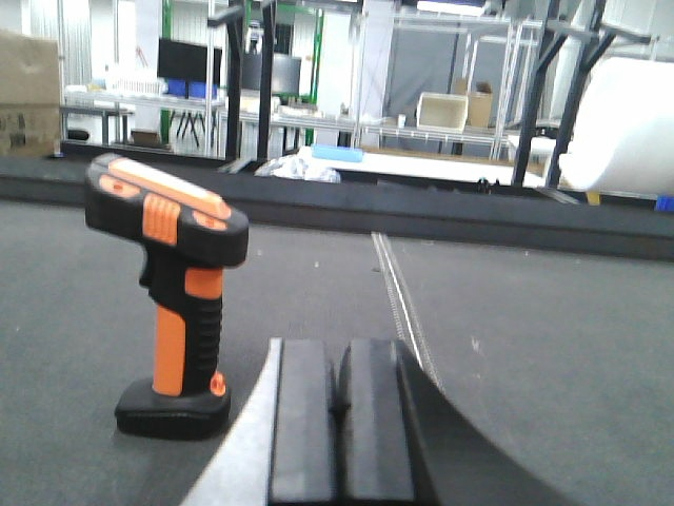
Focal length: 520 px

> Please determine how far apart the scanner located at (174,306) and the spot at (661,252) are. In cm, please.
93.5 centimetres
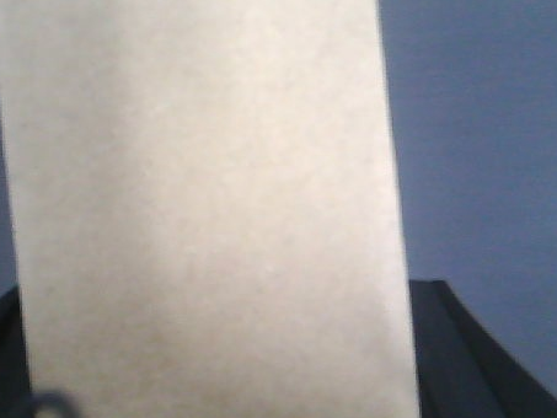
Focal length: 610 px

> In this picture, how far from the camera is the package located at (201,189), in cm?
8.0 centimetres
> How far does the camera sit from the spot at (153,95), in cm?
7.9 centimetres
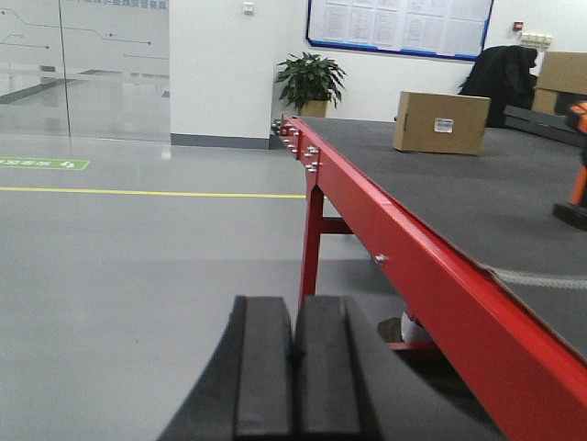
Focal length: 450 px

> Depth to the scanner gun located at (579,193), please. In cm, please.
74.8 centimetres
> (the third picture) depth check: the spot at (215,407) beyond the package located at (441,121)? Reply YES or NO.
NO
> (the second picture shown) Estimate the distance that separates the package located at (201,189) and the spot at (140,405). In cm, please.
2.9 centimetres
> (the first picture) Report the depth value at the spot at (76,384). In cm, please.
43.2 centimetres
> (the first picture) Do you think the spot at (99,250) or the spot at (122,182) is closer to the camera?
The spot at (122,182)
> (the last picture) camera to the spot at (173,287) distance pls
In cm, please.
189.1 centimetres
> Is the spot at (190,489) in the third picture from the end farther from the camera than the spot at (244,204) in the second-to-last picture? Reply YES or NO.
YES
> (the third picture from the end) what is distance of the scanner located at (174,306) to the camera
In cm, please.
34.6 centimetres
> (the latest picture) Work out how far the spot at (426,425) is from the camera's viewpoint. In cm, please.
7.5 centimetres
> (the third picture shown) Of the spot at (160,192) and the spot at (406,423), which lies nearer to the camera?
The spot at (406,423)
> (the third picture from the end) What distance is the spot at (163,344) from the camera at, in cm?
35.8 centimetres
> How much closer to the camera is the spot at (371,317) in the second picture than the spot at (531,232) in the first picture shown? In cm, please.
87.4 centimetres
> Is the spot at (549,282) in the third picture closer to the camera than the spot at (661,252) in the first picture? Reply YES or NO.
YES
